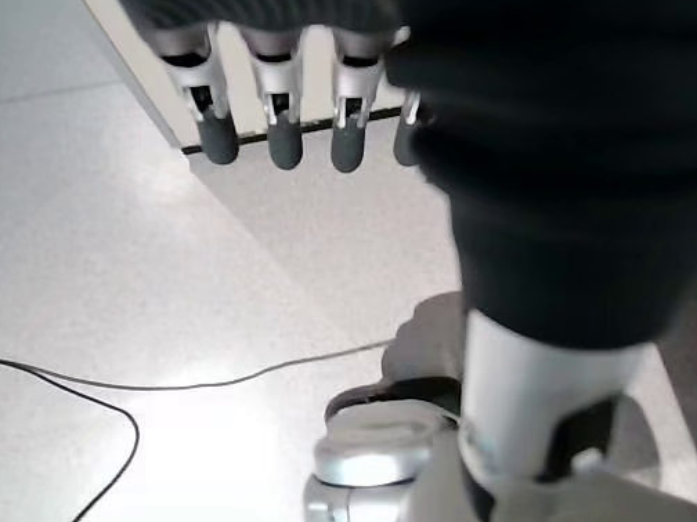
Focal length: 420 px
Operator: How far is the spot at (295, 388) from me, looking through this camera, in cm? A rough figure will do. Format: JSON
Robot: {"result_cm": 55}
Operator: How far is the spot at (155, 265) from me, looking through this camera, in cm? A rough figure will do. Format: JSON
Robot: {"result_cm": 61}
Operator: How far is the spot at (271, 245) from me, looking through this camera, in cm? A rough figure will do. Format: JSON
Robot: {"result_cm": 62}
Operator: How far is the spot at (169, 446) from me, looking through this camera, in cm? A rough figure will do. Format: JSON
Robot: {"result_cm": 52}
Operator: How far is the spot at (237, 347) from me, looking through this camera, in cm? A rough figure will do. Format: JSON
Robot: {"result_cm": 57}
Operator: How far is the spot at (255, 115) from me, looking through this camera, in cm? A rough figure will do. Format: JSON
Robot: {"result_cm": 63}
